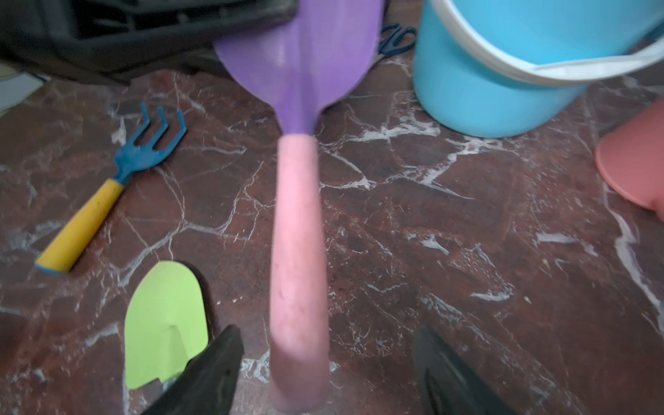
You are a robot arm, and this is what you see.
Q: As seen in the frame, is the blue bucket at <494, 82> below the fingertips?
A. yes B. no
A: B
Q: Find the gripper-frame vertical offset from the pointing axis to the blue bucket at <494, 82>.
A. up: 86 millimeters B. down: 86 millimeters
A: A
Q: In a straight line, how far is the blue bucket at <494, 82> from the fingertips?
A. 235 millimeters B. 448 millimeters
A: A
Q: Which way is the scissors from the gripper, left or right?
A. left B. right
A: B
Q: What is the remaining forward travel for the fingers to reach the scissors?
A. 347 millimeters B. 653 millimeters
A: A
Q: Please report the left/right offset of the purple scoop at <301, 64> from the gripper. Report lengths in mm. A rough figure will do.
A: Left: 12 millimeters.
